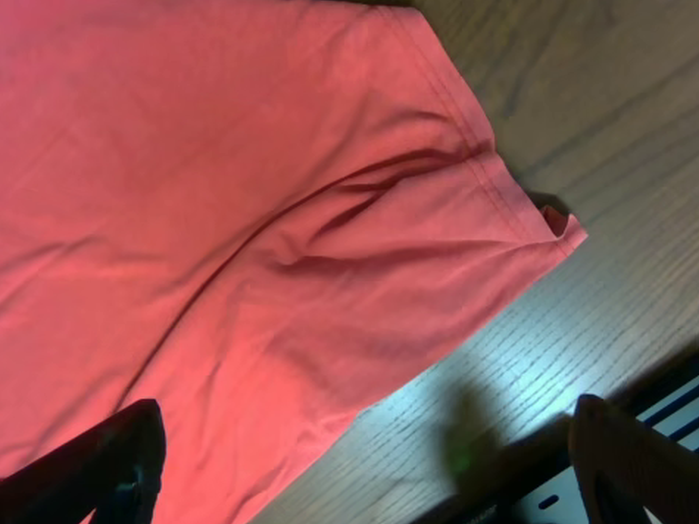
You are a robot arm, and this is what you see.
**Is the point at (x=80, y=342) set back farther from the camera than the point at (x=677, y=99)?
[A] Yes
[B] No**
A

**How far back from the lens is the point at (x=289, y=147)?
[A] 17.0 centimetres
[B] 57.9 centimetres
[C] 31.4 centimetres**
C

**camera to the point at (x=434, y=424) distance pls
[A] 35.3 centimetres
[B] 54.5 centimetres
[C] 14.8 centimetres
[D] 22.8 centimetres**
A

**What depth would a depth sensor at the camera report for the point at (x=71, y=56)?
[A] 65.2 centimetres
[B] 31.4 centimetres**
B

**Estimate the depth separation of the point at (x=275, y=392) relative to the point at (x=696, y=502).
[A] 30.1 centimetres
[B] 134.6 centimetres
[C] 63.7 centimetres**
A

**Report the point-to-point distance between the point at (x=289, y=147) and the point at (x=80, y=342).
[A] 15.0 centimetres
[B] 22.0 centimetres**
B

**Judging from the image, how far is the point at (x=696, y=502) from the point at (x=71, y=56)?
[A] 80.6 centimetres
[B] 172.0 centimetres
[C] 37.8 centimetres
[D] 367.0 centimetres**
C

